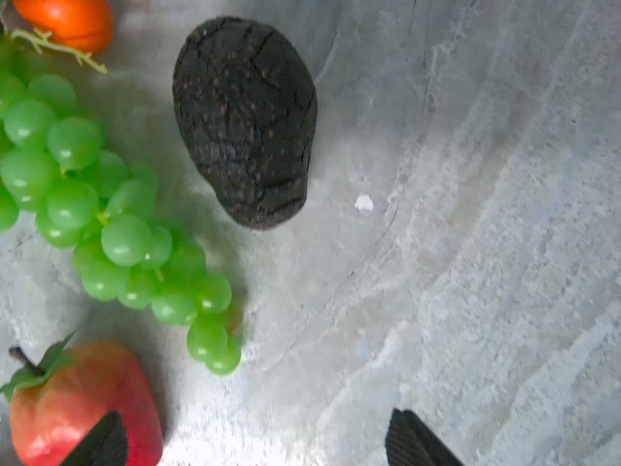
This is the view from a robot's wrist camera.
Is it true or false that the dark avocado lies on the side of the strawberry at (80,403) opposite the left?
true
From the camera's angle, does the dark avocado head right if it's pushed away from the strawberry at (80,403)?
yes
